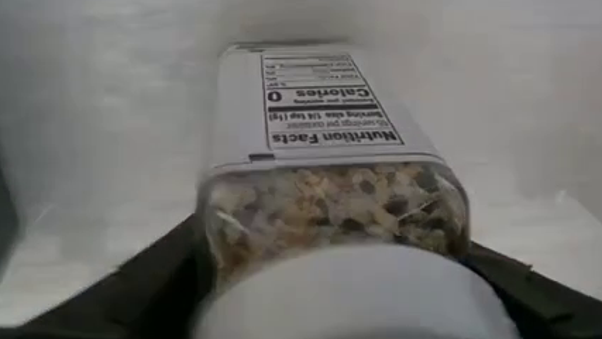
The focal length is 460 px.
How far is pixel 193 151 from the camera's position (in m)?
0.157

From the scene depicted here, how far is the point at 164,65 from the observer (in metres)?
0.140

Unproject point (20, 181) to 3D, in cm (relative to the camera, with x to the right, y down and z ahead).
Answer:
(-10.0, 0.4, 15.5)

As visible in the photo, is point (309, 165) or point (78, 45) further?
point (78, 45)

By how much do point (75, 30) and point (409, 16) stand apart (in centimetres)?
10.1

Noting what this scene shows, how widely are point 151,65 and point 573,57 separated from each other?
0.136 metres

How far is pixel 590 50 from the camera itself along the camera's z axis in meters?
0.153

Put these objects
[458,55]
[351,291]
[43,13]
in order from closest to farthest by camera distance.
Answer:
1. [351,291]
2. [43,13]
3. [458,55]

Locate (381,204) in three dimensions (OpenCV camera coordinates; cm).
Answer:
(1.2, 0.5, 7.1)

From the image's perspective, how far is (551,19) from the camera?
0.479ft

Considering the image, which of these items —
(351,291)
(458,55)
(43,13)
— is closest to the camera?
(351,291)

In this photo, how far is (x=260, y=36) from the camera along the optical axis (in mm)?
139

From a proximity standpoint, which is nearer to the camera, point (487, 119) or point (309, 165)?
point (309, 165)

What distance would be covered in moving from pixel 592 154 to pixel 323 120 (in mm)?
136

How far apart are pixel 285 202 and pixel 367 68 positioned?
0.058 m

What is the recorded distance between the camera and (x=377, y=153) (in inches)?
3.05

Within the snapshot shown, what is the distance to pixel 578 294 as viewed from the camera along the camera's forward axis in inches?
2.78

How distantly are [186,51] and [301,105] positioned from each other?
0.061m

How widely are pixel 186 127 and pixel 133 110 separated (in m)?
0.018

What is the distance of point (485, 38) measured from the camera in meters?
0.147

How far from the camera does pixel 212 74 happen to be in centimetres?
14.3

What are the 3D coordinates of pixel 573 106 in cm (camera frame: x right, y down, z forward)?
(9.4, -2.2, 16.4)

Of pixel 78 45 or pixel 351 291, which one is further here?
pixel 78 45
